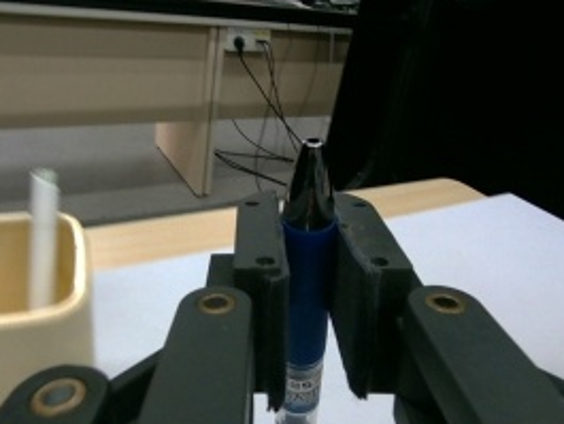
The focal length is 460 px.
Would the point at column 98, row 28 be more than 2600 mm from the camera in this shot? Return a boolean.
False

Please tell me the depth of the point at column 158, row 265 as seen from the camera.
40.1 cm.

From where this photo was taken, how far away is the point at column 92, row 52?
142.2 cm.

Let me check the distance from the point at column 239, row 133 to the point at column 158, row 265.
181.0 cm.

